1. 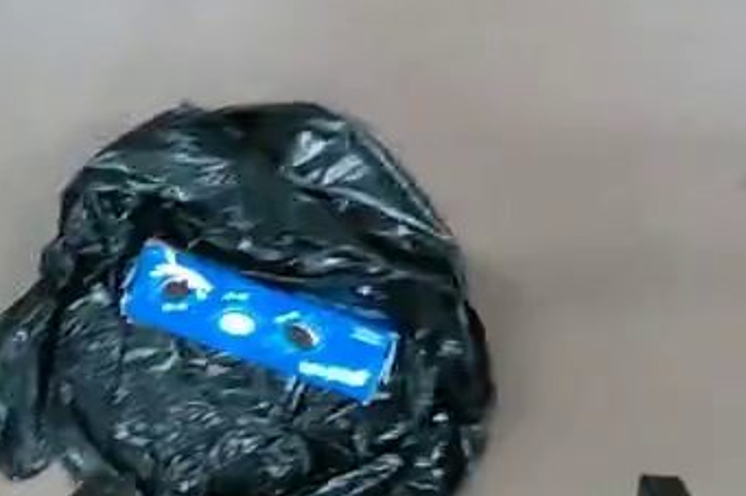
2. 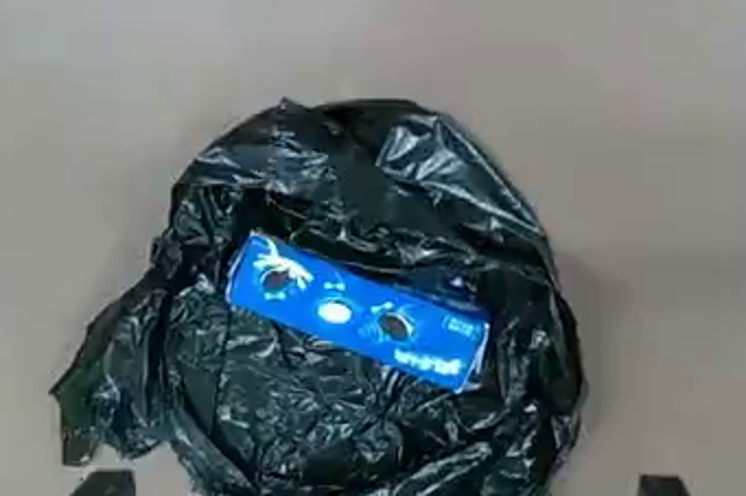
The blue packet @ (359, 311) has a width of 0.050 m.
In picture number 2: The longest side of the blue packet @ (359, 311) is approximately 0.179 m.
